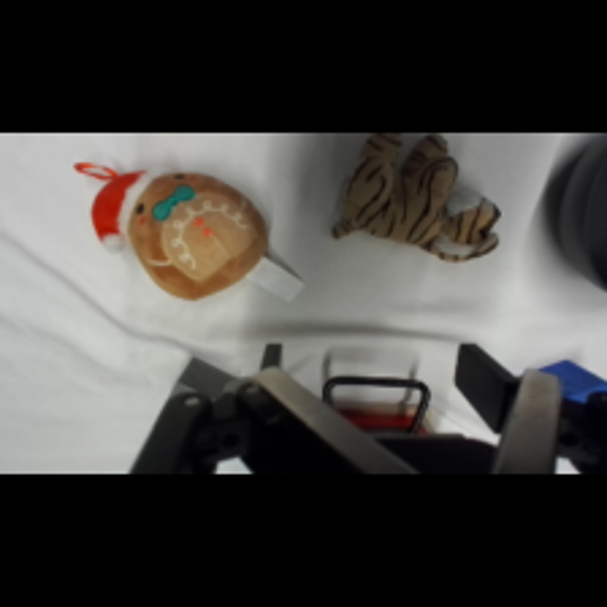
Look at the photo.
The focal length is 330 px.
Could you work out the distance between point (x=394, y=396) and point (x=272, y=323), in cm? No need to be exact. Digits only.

16

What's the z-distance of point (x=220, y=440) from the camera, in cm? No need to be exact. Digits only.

10

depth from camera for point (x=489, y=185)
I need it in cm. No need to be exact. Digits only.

31

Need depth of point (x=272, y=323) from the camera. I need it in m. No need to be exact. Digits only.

0.34

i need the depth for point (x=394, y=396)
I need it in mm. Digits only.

369

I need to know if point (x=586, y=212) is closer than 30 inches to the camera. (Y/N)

Y.

